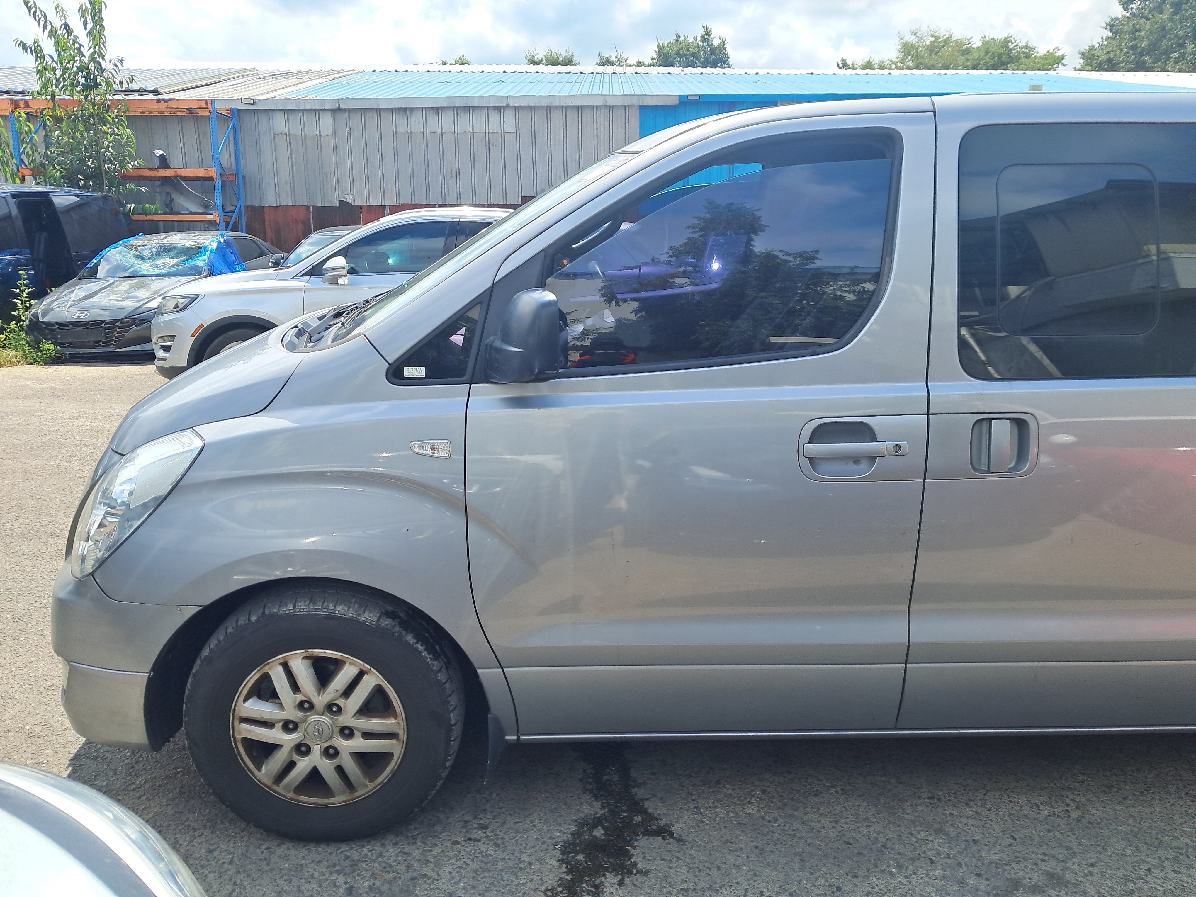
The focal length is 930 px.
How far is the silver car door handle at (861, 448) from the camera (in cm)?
212.6
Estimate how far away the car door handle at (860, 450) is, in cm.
212.6
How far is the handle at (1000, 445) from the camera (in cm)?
215.1
